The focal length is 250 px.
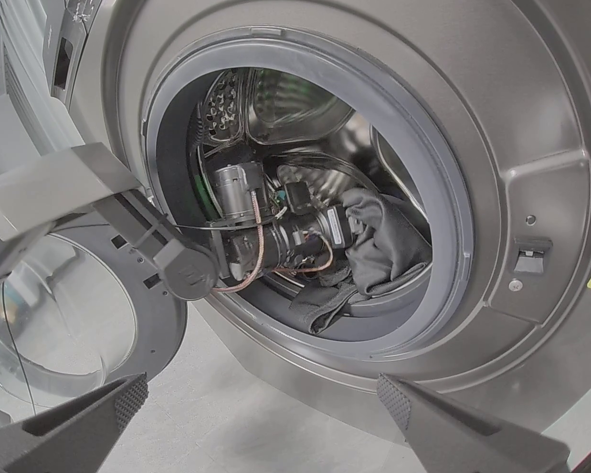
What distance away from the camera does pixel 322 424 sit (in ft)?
1.50

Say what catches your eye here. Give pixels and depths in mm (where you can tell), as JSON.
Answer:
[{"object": "door", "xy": [84, 335], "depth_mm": 306}, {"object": "dark garment", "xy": [389, 244]}]

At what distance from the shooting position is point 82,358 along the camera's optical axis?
31.9 centimetres

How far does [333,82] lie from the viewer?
11.1 centimetres

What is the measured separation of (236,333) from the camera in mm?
433

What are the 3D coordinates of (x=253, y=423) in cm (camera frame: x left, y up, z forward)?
(8.7, -44.4, 49.3)

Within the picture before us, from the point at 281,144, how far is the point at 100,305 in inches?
17.77

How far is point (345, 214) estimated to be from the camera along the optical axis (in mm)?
307

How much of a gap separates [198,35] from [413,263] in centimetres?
30.8

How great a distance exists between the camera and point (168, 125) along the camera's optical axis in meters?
0.20

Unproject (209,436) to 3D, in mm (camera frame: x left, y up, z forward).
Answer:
(199, -499, 478)

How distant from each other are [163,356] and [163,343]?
3.3 cm

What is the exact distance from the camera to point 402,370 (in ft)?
0.76

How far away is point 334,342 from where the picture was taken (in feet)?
0.89

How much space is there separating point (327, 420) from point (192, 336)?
570mm

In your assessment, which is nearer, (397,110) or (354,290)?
(397,110)

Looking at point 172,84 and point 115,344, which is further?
point 115,344

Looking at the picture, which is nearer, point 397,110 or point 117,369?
point 397,110
